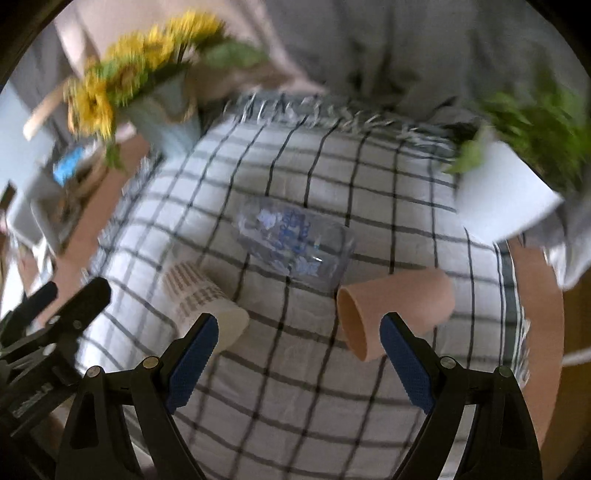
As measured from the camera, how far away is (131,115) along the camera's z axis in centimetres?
23.5

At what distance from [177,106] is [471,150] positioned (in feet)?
1.37

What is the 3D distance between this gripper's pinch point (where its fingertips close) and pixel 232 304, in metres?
0.09

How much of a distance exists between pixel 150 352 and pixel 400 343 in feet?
0.92

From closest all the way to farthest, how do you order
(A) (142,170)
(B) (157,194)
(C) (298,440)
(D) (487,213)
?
(C) (298,440)
(D) (487,213)
(B) (157,194)
(A) (142,170)

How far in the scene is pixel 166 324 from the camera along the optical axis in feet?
0.78

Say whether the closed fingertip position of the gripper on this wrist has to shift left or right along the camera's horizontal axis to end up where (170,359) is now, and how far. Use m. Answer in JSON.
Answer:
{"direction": "left", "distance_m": 0.051}

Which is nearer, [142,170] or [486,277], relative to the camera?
[486,277]

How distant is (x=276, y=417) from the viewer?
0.19 m

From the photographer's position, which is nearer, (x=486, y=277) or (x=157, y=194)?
(x=486, y=277)

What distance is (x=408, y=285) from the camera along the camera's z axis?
0.593 feet

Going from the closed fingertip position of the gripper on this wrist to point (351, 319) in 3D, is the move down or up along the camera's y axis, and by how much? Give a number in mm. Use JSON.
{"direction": "down", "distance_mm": 29}

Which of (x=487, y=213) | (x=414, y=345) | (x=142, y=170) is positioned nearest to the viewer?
(x=414, y=345)

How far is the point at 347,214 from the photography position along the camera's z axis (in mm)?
287

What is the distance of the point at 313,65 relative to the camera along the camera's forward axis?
319 millimetres

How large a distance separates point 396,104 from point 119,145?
713 millimetres

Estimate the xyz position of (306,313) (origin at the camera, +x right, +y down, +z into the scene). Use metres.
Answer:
(0.008, 0.064, 0.238)

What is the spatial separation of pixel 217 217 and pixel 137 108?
22.9 centimetres

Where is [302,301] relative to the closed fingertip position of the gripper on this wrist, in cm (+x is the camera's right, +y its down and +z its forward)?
(0.3, 1.5, 11.4)

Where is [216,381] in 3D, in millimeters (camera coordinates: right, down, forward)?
(-90, 140, 209)

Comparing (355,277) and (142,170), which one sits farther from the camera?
(142,170)

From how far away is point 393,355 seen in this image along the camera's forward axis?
3.66 inches

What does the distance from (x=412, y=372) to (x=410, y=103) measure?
0.38m

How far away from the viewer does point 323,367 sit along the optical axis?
213mm

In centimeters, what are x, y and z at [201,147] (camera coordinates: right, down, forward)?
(-18.3, -20.1, 37.2)

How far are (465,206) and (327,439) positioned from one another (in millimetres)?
341

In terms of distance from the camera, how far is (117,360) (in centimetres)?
21.6
